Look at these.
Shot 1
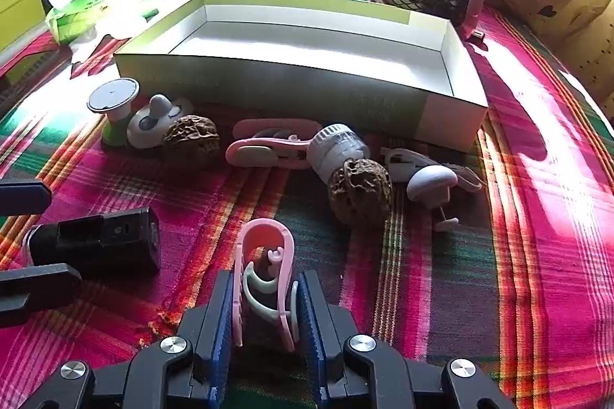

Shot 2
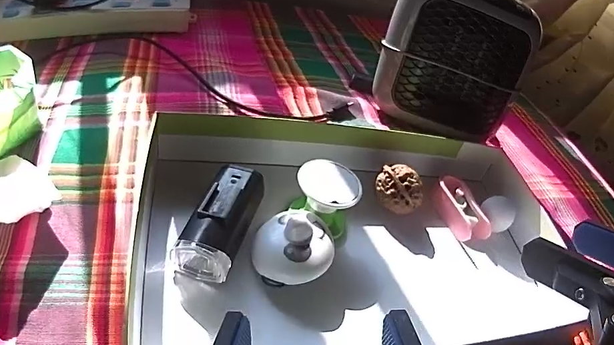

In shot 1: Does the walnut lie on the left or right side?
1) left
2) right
1)
